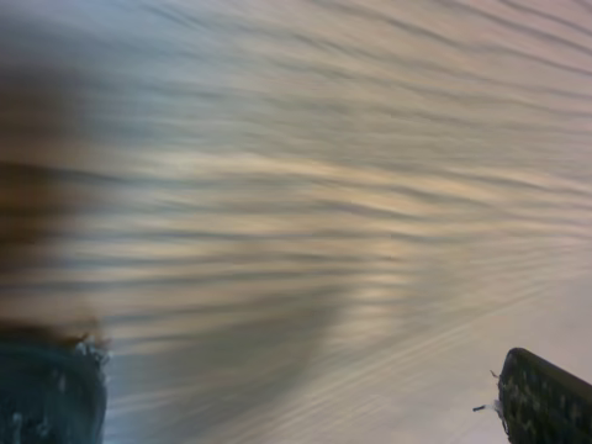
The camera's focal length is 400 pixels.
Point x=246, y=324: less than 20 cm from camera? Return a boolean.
True
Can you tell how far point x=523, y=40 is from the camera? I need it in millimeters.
168 mm.
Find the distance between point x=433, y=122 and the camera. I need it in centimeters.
14.9 cm.
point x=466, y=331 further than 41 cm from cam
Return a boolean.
False
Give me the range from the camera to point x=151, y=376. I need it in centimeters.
11.3 cm.
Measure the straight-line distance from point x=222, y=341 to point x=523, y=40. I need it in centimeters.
17.3 cm.
